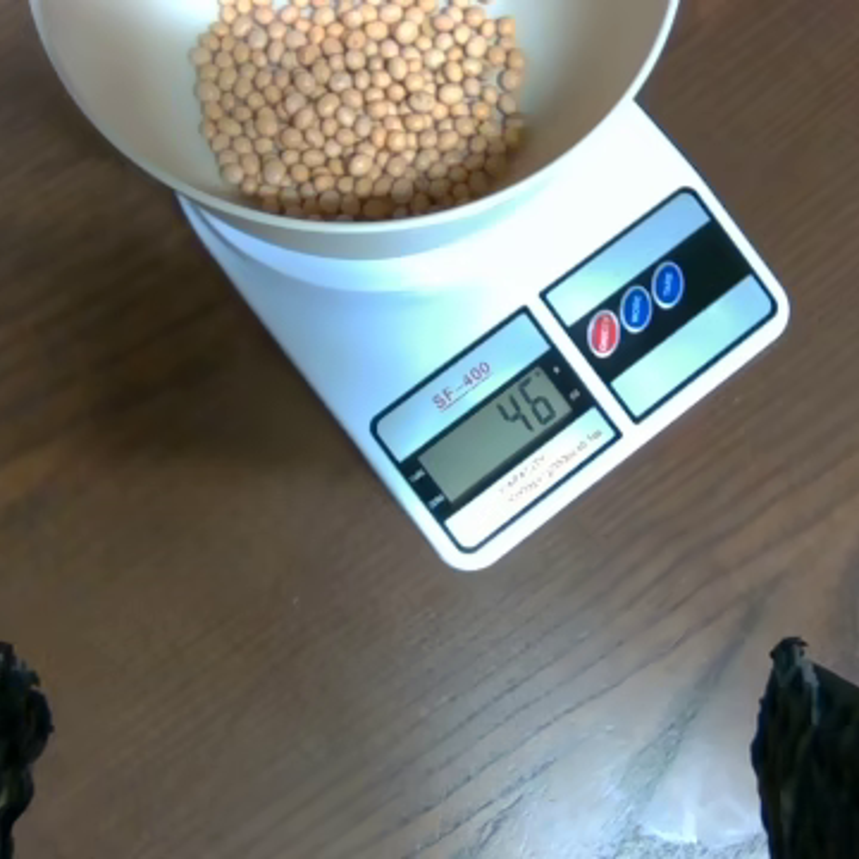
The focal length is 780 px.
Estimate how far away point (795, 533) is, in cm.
27.0
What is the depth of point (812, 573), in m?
0.268
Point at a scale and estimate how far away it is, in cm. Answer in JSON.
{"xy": [464, 335], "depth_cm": 25.9}
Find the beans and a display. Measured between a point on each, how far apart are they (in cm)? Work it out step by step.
Beans: at (356, 96), depth: about 24.3 cm
Display: at (516, 411), depth: about 25.9 cm
Gap across the image: about 11.2 cm
Depth gap = 25.9 - 24.3 = 1.6 cm
Straight-line distance = sqrt(gap across the image^2 + depth gap^2) = sqrt(11.2^2 + 1.6^2) = 11.3 cm
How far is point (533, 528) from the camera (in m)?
0.257
